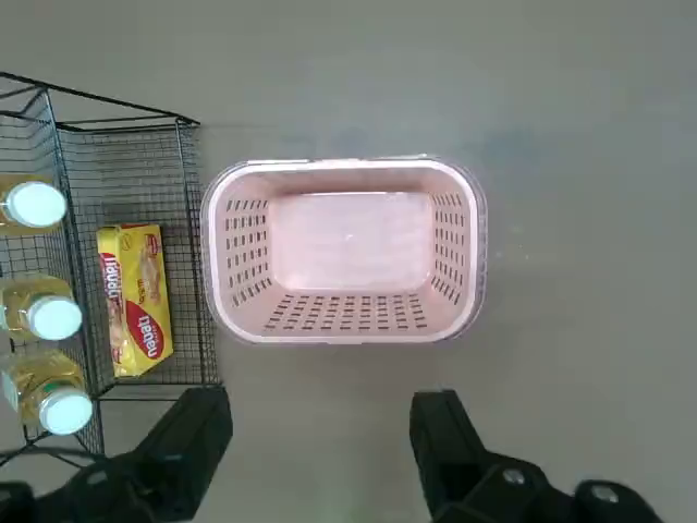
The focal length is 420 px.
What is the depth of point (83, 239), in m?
0.64
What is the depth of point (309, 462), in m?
0.67
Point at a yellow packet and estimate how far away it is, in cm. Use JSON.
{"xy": [133, 305], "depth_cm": 56.4}
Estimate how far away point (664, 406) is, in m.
0.62
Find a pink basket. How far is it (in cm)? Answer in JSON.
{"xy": [342, 327], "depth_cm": 49.4}
